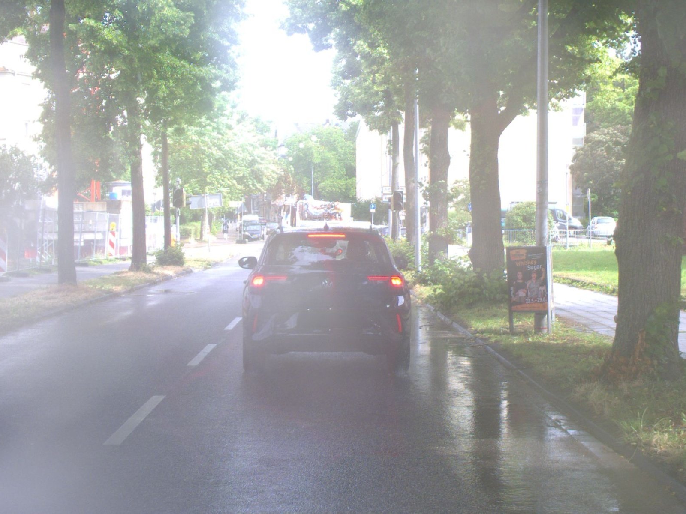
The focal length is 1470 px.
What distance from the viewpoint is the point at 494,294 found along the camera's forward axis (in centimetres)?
2495

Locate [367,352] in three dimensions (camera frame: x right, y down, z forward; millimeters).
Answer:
(242, 948, 14644)

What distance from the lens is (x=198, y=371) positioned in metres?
16.5

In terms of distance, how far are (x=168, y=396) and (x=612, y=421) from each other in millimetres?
5010

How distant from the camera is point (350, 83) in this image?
196 feet

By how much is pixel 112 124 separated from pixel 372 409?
105ft

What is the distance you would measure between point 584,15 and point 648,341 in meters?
14.6

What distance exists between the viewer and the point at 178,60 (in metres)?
43.8

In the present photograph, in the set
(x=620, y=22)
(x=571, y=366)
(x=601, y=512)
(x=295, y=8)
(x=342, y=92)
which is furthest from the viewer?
(x=342, y=92)

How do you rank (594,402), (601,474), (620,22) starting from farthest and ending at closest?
(620,22)
(594,402)
(601,474)

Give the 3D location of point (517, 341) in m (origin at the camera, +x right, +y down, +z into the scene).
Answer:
(2.37, 1.14, 19.98)

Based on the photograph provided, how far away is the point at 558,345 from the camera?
18.7m

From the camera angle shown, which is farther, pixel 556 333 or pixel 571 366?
pixel 556 333

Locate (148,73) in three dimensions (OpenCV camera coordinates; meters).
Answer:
(-5.61, -5.27, 42.23)

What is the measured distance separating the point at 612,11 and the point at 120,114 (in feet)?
74.4

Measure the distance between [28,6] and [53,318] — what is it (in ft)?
24.3

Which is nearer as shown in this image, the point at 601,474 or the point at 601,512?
the point at 601,512

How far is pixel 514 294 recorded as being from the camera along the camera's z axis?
24.8 m

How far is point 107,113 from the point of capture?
144ft

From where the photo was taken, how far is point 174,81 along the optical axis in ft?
143

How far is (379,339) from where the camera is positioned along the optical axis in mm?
14709

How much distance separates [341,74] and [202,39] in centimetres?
1444

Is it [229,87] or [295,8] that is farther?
[295,8]
